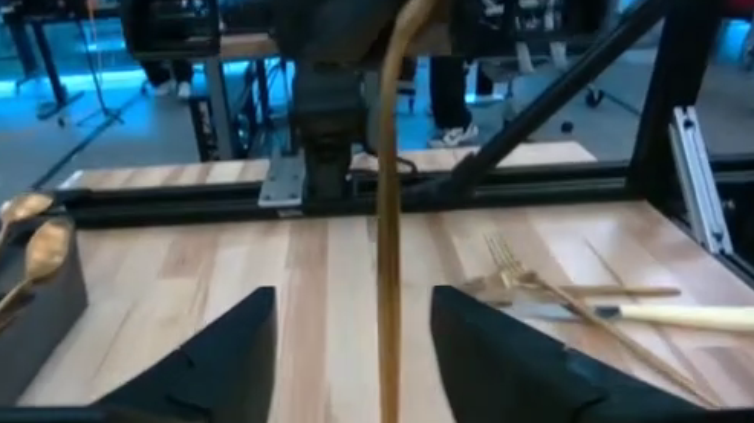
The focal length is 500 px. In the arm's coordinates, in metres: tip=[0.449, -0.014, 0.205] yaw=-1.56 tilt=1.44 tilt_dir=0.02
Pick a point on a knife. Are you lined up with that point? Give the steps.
Knife: at (724, 318)
Going straight down, the gripper lands: below the image
Error right in the image ≈ 0.292 m
Error up in the image ≈ 0.212 m
Image right, in the arm's axes = (cos(yaw), sin(yaw)) = (cos(-1.56), sin(-1.56)) = (0.011, -1.000)
Image up, in the arm's axes = (-sin(yaw), cos(yaw)) = (1.000, 0.011)
Move = error right × image right + error up × image up = 0.292 × (0.011, -1.000) + 0.212 × (1.000, 0.011) = (0.215, -0.290) m
Goal = tip + move = (0.449, -0.014) + (0.215, -0.290) = (0.664, -0.304) m
Distance to move = √(0.215² + (-0.290)²) = 0.361 m
Lined up (within 0.02 m)? 0.361 ≥ 0.02, so no
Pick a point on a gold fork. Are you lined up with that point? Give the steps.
Gold fork: at (516, 274)
Going straight down, the gripper lands: below the image
Error right in the image ≈ 0.164 m
Error up in the image ≈ 0.294 m
Image right, in the arm's axes = (cos(yaw), sin(yaw)) = (cos(-1.56), sin(-1.56)) = (0.011, -1.000)
Image up, in the arm's axes = (-sin(yaw), cos(yaw)) = (1.000, 0.011)
Move = error right × image right + error up × image up = 0.164 × (0.011, -1.000) + 0.294 × (1.000, 0.011) = (0.296, -0.161) m
Goal = tip + move = (0.449, -0.014) + (0.296, -0.161) = (0.745, -0.175) m
Distance to move = √(0.296² + (-0.161)²) = 0.337 m
Lined up (within 0.02 m)? 0.337 ≥ 0.02, so no
